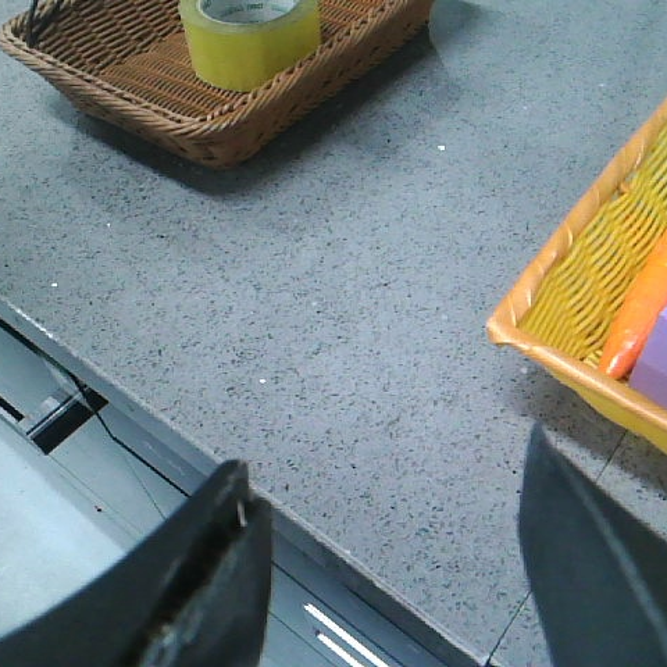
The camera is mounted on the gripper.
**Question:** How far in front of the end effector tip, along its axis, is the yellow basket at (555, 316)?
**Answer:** 230 mm.

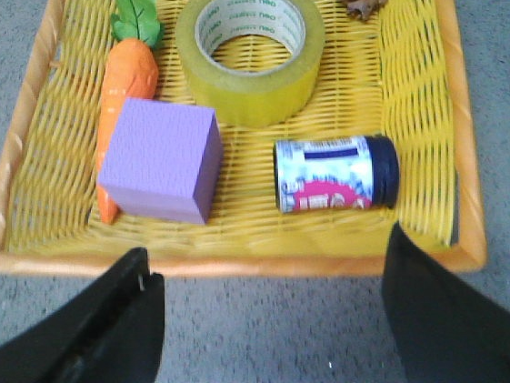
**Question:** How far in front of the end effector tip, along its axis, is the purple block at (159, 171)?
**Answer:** 151 mm.

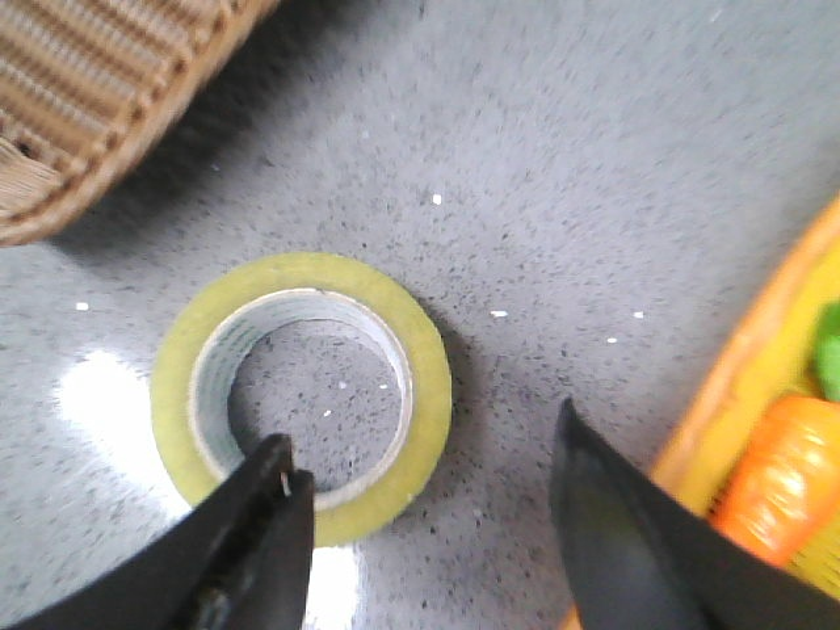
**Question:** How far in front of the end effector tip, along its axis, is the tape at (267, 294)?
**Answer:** 131 mm.

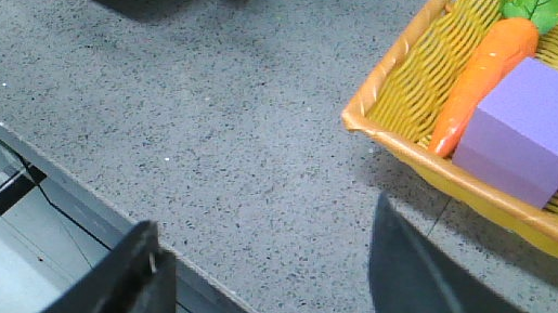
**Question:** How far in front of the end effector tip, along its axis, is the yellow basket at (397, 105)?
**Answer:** 232 mm.

